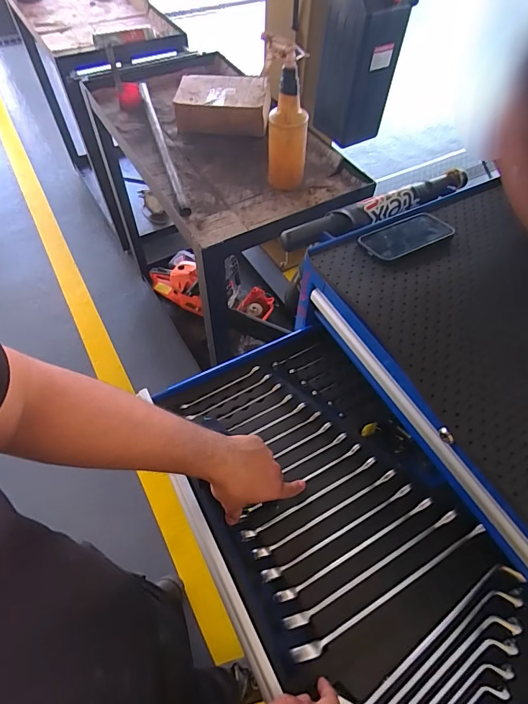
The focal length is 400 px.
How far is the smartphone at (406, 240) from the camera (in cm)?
64.1
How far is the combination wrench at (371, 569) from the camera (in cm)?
52.0
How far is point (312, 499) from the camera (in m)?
0.573
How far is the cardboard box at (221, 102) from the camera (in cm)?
110.6
